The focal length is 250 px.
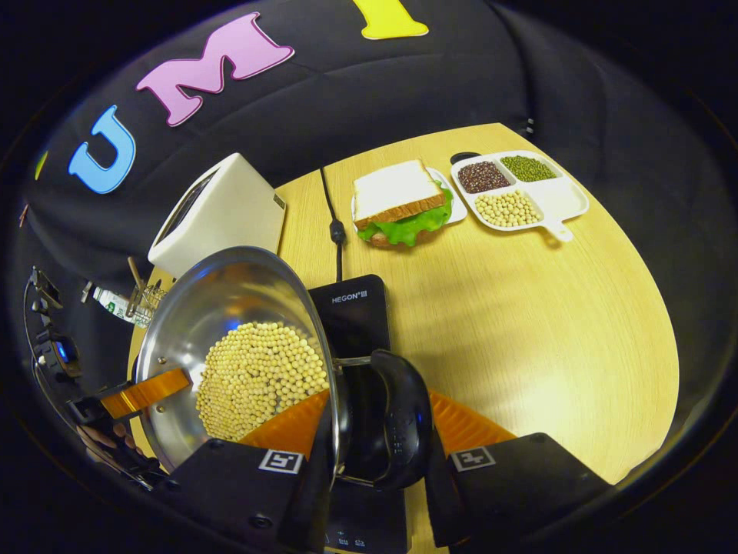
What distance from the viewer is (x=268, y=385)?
0.183 meters

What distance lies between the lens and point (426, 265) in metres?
0.261

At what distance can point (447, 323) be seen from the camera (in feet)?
0.715

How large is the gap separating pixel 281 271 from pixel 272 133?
55.7cm

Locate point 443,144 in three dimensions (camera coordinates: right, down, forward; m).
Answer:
(0.136, -0.280, 0.384)

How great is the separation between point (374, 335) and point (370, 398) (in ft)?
0.190

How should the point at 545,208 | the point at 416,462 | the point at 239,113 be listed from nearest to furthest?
1. the point at 416,462
2. the point at 545,208
3. the point at 239,113

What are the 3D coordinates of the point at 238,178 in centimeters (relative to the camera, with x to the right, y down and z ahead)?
(-19.8, -17.1, 31.1)

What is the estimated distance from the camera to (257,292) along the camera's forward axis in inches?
8.37

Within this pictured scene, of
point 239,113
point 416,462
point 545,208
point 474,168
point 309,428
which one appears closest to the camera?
point 416,462

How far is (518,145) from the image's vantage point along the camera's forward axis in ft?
1.028

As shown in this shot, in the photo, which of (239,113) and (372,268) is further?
(239,113)

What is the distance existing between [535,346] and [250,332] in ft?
0.877

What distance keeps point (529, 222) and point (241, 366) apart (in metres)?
0.339

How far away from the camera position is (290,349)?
0.196 meters

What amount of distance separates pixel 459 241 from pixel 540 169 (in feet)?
0.600

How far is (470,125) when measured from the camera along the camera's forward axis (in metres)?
0.535

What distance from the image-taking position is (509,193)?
24.9cm

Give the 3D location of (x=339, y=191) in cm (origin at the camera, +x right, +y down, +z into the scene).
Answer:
(-5.1, -16.6, 40.3)

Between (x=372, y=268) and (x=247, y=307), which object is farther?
(x=372, y=268)

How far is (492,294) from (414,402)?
165mm

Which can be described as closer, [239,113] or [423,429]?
[423,429]

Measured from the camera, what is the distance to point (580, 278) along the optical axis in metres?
0.182
